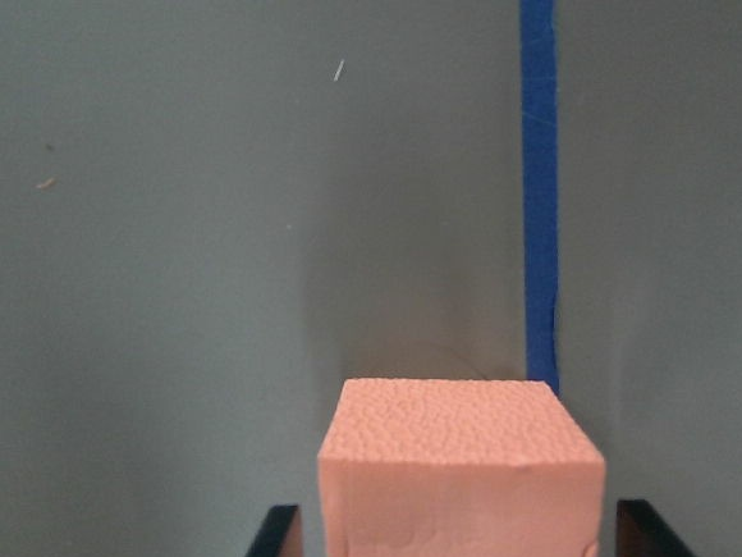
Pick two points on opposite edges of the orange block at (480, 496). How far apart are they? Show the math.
Actual span ≈ 5.8 cm
Edges: (321, 496), (601, 496)
Apparent span = 601 - 321 = 280 px
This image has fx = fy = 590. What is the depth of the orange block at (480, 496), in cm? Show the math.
Distance = focal length * actual span / apparent span = 590 * 5.8 / 280 = 12.2 cm
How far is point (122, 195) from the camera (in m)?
0.170
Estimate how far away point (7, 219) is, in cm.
17.1
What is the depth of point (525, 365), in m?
0.179
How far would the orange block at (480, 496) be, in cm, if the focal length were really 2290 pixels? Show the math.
Distance = focal length * actual span / apparent span = 2290 * 5.8 / 280 = 47.4 cm
